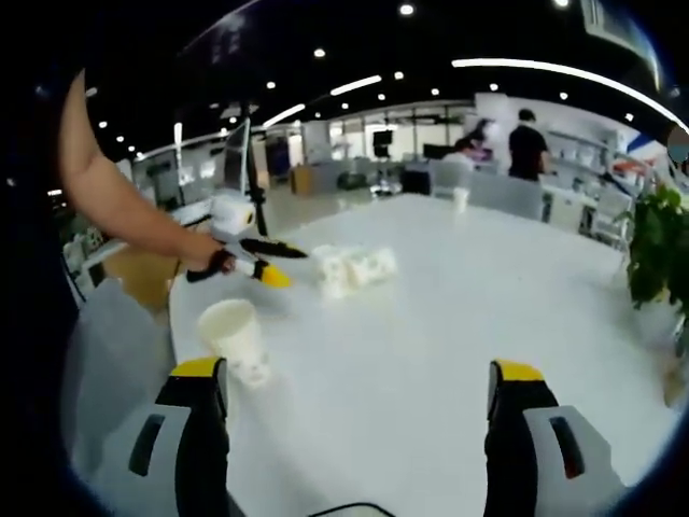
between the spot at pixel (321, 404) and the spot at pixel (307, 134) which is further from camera the spot at pixel (307, 134)
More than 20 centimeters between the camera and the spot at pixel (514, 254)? yep
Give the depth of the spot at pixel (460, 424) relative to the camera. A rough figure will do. 18 centimeters
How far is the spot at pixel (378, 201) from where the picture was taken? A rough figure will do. 106 centimeters
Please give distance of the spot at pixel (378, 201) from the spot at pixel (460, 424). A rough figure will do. 99 centimeters
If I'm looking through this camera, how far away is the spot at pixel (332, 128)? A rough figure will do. 539 centimeters
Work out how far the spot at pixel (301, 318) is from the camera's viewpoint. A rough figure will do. 36 centimeters
